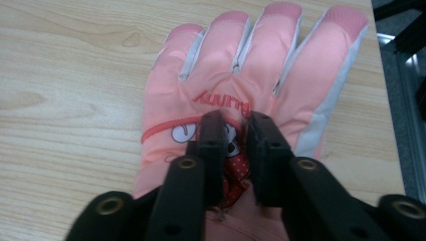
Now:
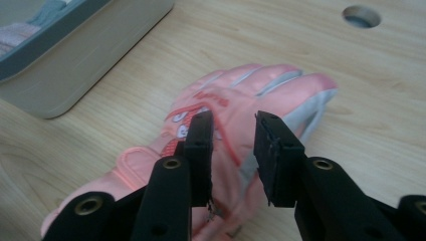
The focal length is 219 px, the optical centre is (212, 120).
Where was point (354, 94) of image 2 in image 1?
[59, 67]
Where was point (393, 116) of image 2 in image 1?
[114, 90]
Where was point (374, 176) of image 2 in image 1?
[57, 209]
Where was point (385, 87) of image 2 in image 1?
[113, 44]
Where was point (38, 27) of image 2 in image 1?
out of view
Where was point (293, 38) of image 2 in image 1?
out of view
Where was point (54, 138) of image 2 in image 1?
out of view
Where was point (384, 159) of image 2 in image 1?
[82, 170]
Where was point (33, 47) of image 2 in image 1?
out of view
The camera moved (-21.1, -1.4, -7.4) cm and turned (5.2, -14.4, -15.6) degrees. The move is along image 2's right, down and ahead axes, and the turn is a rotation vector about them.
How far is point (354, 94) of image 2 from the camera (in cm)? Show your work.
In image 1: (59, 67)
Lens distortion: small
Corrected for the turn = (59, 67) rotated by (-5.2, 14.4, 15.6) degrees = (146, 66)
Disparity in x = 146 - 354 = -208 px
Pixels from centre = 146 - 212 = -66 px
Depth = (focal length × move right - pixels from centre × move ahead) / disparity = (219 × (-21.1) - (-66) × (-7.4)) / (-208) = (-4620.9 - 488.4) / (-208) = -5109.3 / (-208) = 24.6 cm
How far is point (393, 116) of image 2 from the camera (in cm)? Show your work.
In image 1: (114, 90)
Lens distortion: small
Corrected for the turn = (114, 90) rotated by (-5.2, 14.4, 15.6) degrees = (183, 95)
Disparity in x = 183 - 393 = -210 px
Pixels from centre = 183 - 212 = -29 px
Depth = (focal length × move right - pixels from centre × move ahead) / disparity = (219 × (-21.1) - (-29) × (-7.4)) / (-210) = (-4620.9 - 214.6) / (-210) = -4835.5 / (-210) = 23.0 cm
